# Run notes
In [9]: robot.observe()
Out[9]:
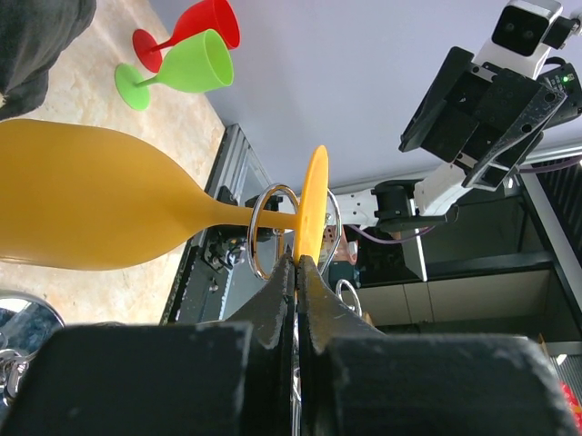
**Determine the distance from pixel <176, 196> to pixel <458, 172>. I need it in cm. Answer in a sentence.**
My estimate is 49.5 cm.

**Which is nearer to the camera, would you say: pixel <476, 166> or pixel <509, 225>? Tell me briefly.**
Pixel <476, 166>, I think.

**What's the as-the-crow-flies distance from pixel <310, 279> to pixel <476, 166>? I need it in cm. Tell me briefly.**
27.1 cm or so.

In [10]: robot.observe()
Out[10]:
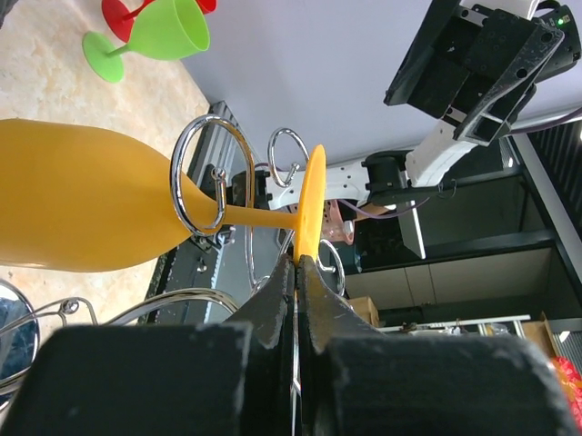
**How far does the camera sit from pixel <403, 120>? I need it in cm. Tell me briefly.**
90.5 cm from the camera.

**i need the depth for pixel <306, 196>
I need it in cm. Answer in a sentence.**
The camera is 13.9 cm from pixel <306, 196>.

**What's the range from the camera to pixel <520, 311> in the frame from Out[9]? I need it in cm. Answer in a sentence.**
Its depth is about 395.9 cm.

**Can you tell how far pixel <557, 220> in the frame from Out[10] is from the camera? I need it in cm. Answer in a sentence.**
That's 375.8 cm.

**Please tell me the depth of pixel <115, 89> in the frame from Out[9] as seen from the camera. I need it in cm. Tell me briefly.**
Close to 54.5 cm.

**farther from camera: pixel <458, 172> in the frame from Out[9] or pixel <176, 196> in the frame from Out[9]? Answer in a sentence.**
Pixel <458, 172> in the frame from Out[9] sits farther back.

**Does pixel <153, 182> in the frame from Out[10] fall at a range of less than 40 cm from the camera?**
yes

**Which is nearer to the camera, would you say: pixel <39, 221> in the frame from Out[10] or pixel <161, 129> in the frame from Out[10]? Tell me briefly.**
Pixel <39, 221> in the frame from Out[10], it seems.

